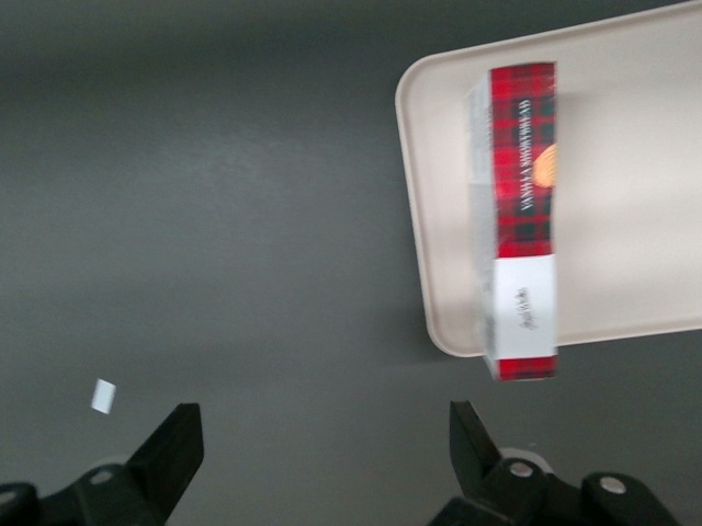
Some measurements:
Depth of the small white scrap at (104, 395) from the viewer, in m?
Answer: 0.453
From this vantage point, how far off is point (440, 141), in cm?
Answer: 36.5
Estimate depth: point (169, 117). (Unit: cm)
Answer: 38.5
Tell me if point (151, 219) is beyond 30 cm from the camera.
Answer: yes
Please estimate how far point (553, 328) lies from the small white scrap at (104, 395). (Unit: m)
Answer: 0.446
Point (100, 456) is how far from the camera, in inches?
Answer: 18.5
